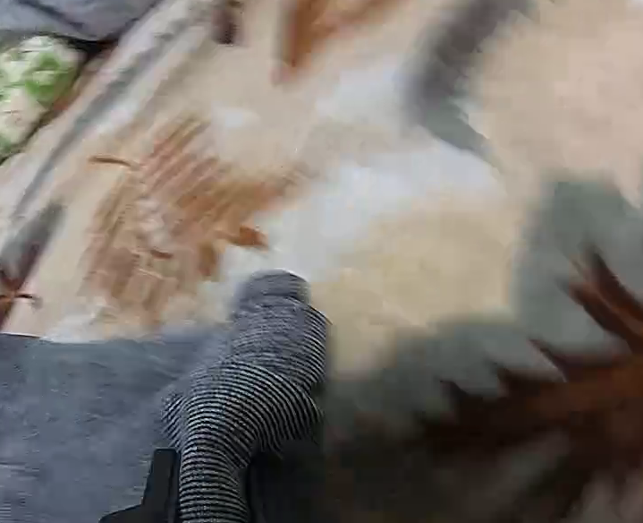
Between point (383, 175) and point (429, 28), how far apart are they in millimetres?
93

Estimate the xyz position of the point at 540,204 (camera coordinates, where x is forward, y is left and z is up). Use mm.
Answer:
(160, -68, 18)

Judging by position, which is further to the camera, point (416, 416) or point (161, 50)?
point (161, 50)

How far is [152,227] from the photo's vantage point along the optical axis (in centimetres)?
27.1

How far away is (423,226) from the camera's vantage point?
0.167 metres

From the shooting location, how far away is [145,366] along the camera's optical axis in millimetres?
184

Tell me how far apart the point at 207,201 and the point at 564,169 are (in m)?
0.161

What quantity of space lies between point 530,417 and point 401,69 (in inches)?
6.00

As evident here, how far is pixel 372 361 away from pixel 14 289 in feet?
0.915

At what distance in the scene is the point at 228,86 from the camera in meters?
0.303

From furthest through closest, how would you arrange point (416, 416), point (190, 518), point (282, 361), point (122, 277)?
point (122, 277)
point (416, 416)
point (282, 361)
point (190, 518)

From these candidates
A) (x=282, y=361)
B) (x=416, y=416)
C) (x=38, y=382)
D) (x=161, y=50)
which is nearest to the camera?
(x=282, y=361)

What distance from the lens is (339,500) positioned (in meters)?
0.137

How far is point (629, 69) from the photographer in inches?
6.61

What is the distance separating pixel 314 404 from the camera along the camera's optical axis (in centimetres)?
12.0

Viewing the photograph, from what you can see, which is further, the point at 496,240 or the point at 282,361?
the point at 496,240

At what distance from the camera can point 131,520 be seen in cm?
8.5

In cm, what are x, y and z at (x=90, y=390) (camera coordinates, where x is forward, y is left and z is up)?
(19.1, 8.6, -4.8)

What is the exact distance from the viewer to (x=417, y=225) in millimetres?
168

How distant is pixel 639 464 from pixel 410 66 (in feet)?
0.563

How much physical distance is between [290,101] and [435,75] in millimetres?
82

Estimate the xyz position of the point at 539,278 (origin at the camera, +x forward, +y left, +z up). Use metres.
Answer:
(0.147, -0.062, -0.004)
